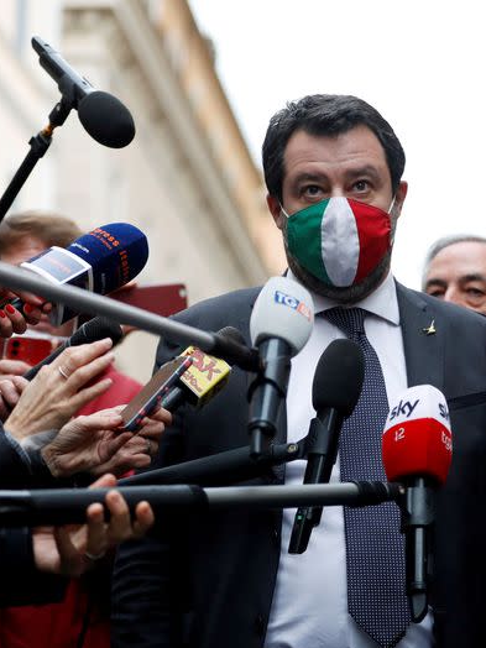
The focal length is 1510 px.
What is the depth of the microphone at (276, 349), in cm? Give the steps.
Edges: (269, 280), (269, 449)
Actual span parallel to the image plane ≈ 37.4 cm
Span in pixels = 449 − 280 = 169 px
Depth = focal length × actual span / span in pixels = 1510 × 37.4 / 169 = 334.2 cm
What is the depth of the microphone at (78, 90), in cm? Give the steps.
Edges: (31, 41), (131, 142)
Actual span parallel to the image plane ≈ 35.5 cm
Span in pixels = √((131 − 31)² + (142 − 41)²) = 142 px
Depth = focal length × actual span / span in pixels = 1510 × 35.5 / 142 = 377.5 cm
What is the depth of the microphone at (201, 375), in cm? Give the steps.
Edges: (196, 349), (172, 410)
Actual span parallel to the image plane ≈ 15.6 cm
Span in pixels = √((196 − 172)² + (410 − 349)²) = 66 px
Depth = focal length × actual span / span in pixels = 1510 × 15.6 / 66 = 356.9 cm
